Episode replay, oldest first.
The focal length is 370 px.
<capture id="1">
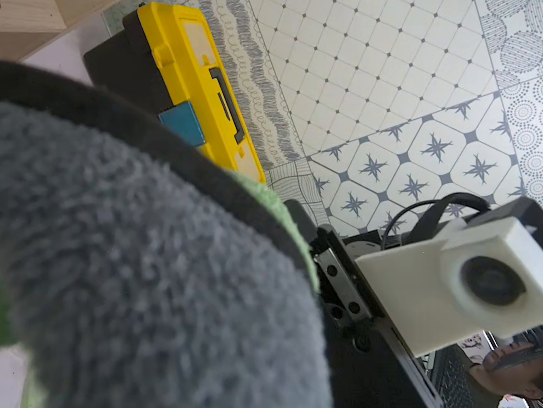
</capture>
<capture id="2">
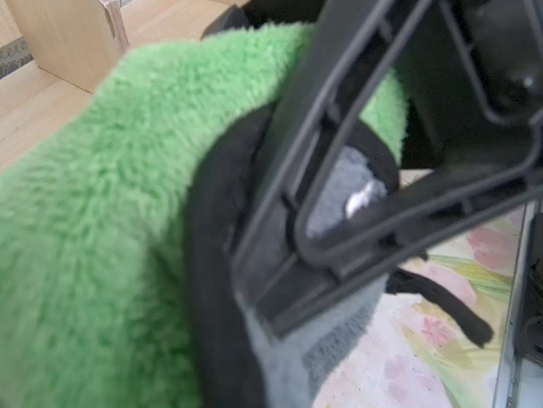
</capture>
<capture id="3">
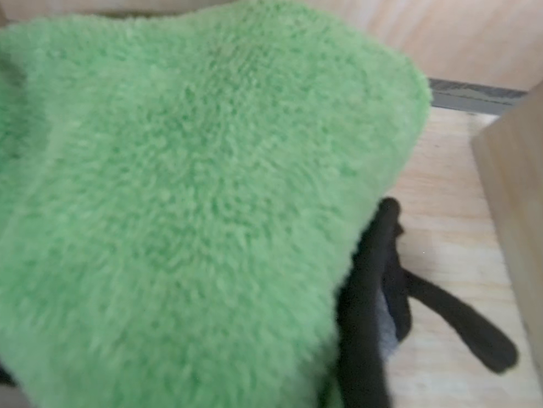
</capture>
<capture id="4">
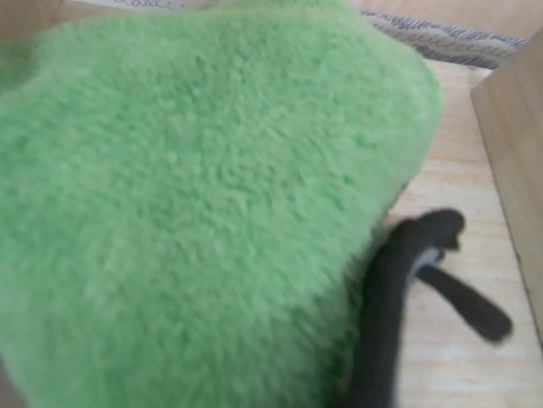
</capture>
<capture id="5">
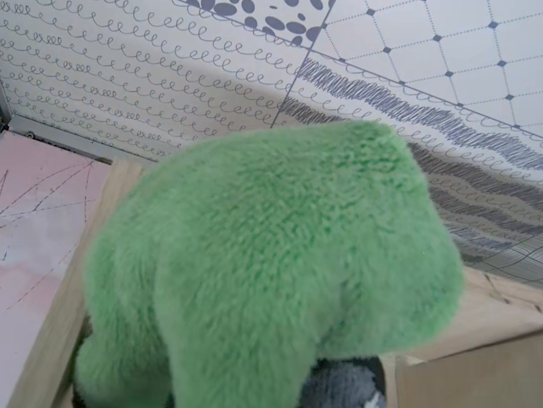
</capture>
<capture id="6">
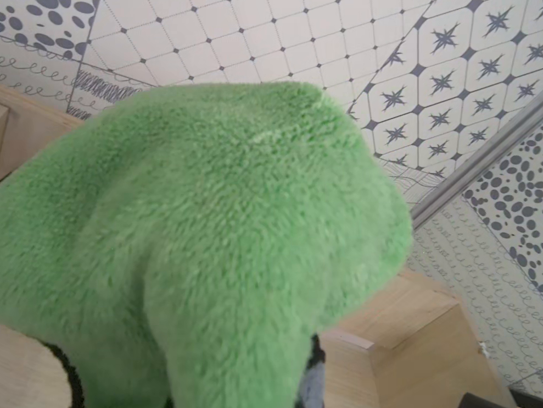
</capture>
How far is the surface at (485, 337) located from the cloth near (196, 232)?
roughly 92.4 centimetres
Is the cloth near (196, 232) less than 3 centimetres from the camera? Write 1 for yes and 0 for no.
0
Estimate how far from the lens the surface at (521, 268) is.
roughly 79.2 centimetres
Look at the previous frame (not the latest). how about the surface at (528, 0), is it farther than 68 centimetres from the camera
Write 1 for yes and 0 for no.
0
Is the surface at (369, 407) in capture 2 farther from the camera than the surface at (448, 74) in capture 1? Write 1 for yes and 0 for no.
0
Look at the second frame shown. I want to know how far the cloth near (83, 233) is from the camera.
roughly 5.5 centimetres
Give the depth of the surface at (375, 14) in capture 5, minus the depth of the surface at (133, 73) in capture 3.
26.6 centimetres
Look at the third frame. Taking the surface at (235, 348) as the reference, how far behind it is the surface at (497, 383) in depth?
roughly 6.4 centimetres
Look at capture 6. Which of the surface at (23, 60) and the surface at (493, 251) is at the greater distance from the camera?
the surface at (493, 251)
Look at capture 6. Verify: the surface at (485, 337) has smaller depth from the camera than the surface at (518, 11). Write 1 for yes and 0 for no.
0
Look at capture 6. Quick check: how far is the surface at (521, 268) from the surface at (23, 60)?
roughly 91.0 centimetres
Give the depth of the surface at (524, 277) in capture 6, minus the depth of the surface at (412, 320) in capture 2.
32.2 centimetres
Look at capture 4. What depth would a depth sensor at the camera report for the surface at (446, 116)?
roughly 16.9 centimetres
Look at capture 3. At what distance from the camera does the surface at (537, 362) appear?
roughly 13.7 centimetres
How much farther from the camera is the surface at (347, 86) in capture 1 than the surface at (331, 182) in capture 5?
59.8 centimetres
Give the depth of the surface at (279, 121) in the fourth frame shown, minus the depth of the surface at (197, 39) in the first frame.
-51.9 centimetres
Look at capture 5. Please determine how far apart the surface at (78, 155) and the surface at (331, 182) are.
roughly 52.5 centimetres
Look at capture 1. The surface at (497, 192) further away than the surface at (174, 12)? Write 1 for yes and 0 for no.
1
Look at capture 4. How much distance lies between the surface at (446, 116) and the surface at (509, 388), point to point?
roughly 9.7 centimetres
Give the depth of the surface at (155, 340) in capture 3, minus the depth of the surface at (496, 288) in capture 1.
-8.4 centimetres
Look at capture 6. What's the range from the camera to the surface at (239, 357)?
roughly 6.7 centimetres
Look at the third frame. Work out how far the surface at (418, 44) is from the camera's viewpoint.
roughly 12.1 centimetres
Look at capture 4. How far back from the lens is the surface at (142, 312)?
roughly 6.7 centimetres
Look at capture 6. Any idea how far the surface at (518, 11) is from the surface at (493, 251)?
roughly 45.2 centimetres
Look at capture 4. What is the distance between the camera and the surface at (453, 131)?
roughly 16.7 centimetres
